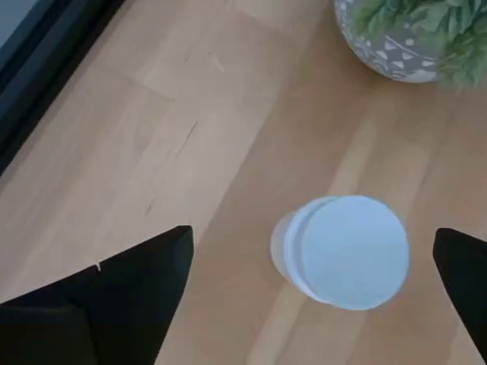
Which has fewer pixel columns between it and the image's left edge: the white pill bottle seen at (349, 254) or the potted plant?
The white pill bottle.
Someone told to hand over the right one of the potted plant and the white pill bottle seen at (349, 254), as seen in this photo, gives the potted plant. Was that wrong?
No.
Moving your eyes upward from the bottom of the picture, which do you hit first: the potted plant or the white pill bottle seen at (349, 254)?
The white pill bottle.
